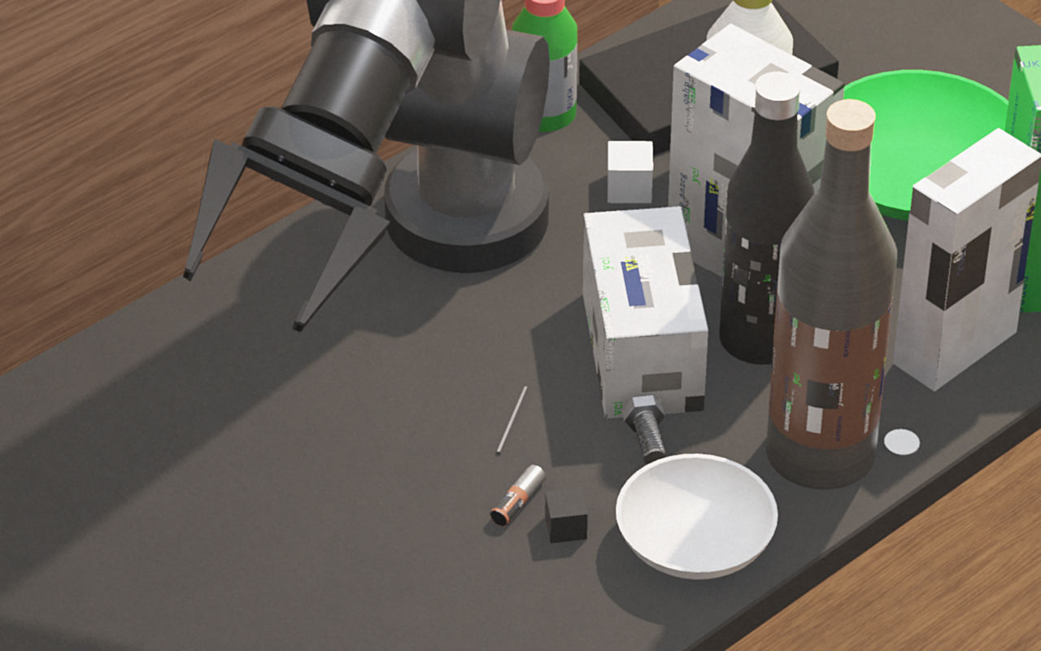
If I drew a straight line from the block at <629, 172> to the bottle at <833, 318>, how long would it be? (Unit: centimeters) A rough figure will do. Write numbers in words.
Thirty-five centimetres.
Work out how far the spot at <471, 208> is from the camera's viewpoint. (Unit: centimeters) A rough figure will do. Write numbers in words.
Two hundred twenty-nine centimetres.
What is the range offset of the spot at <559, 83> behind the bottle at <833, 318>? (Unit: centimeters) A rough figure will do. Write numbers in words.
Thirty-six centimetres.
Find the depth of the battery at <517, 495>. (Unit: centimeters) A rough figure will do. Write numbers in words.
Two hundred twelve centimetres.
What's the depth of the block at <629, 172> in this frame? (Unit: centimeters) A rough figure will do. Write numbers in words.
Two hundred thirty-four centimetres.
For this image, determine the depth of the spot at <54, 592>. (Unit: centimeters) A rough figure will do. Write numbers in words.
Two hundred eight centimetres.
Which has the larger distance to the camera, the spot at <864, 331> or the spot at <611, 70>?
The spot at <611, 70>.
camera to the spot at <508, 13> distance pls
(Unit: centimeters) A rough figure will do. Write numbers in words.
Two hundred seventy-nine centimetres.
